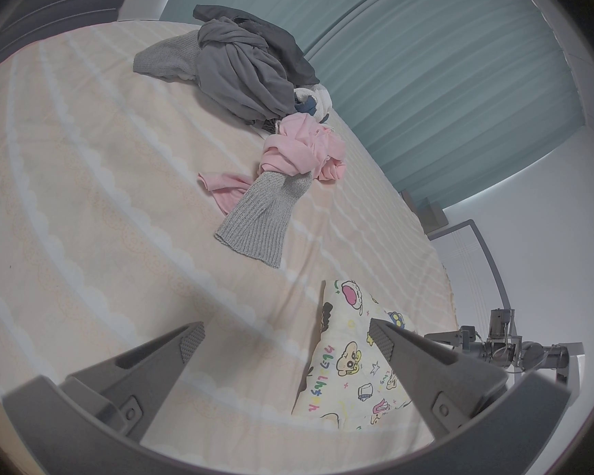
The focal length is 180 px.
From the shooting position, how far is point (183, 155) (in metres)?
0.18

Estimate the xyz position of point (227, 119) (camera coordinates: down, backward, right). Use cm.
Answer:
(-20.8, -26.3, -12.1)

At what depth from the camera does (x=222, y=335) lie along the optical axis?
14.5 centimetres

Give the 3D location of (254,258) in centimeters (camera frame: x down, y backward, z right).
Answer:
(2.4, -20.4, -4.9)

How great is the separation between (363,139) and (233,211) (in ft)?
4.74

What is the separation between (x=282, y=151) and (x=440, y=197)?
1.90 m

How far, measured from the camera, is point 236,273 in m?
0.18

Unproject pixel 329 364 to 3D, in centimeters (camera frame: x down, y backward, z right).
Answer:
(14.6, -17.7, 3.9)

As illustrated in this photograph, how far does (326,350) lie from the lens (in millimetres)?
187

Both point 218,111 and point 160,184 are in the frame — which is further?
point 218,111

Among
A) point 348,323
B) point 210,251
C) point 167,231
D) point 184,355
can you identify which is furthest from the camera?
point 348,323

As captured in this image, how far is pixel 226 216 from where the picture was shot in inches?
7.16

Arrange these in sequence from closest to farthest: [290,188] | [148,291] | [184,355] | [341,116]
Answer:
[184,355] < [148,291] < [290,188] < [341,116]

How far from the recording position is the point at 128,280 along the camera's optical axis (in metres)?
0.11

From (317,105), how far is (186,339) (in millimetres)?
391

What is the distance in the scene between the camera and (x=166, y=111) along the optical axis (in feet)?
0.60

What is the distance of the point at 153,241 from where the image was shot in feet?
0.43

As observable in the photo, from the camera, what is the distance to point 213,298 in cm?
15.4

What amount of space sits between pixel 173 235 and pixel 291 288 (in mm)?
151

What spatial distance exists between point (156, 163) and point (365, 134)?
4.825 feet

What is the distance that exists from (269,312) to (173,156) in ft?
0.71

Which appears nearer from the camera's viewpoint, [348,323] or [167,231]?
[167,231]

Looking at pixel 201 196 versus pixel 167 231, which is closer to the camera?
pixel 167 231
